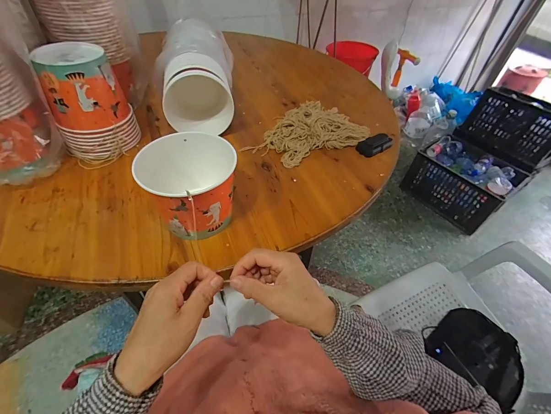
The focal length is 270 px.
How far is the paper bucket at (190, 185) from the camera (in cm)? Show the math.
Edge pixels: (184, 132), (184, 239)
Real size ≈ 19.6 cm
Apparent size = 239 - 132 = 107 px
Distance from the camera = focal length * real size / apparent size = 270 * 19.6 / 107 = 49.5 cm
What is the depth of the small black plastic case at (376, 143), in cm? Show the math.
Edge pixels: (358, 152), (391, 137)
Real size ≈ 9.7 cm
Apparent size = sqrt((391 - 358)^2 + (152 - 137)^2) = 36 px
Distance from the camera = focal length * real size / apparent size = 270 * 9.7 / 36 = 72.8 cm
